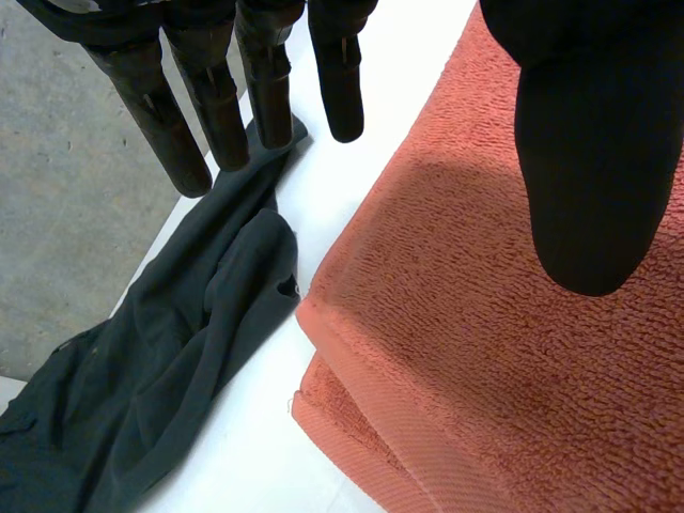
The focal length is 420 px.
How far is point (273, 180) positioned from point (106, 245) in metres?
0.372

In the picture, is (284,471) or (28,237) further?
(28,237)

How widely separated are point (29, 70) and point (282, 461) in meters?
0.564

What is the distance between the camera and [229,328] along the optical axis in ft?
0.848

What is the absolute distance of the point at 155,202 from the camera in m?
0.613

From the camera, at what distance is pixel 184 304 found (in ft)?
1.023

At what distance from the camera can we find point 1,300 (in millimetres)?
549

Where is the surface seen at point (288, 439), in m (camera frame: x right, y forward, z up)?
(-0.027, 0.208, -0.089)

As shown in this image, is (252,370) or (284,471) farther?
(252,370)

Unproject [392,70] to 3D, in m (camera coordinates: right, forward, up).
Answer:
(0.036, 0.301, 0.137)

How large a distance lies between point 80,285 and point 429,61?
0.561 metres

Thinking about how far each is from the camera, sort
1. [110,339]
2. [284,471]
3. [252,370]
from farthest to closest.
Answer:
1. [110,339]
2. [252,370]
3. [284,471]

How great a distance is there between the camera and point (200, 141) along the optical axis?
2.035ft

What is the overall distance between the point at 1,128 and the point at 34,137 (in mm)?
32

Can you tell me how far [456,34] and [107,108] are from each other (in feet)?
1.590

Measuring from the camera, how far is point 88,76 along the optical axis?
0.533 metres

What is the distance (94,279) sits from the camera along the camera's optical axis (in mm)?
599

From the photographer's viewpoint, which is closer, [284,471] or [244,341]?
[284,471]

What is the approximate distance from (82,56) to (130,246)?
0.832ft

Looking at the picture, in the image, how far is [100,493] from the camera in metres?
0.295

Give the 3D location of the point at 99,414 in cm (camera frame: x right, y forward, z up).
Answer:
(-21.1, 36.1, -13.4)

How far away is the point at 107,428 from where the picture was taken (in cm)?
32.4

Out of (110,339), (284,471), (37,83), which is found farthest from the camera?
(37,83)
